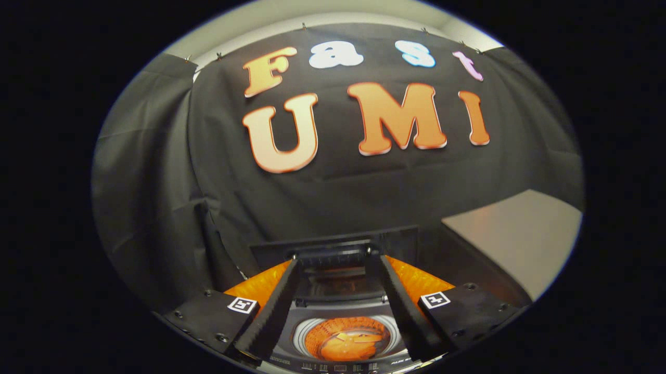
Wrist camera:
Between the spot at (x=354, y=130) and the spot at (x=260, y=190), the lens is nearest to the spot at (x=354, y=130).
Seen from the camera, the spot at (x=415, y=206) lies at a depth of 62.8 centimeters.
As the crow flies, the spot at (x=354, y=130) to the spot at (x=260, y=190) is 47.2 centimeters.
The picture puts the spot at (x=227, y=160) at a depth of 65.0 centimeters.
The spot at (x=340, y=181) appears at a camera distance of 62.0 centimeters.
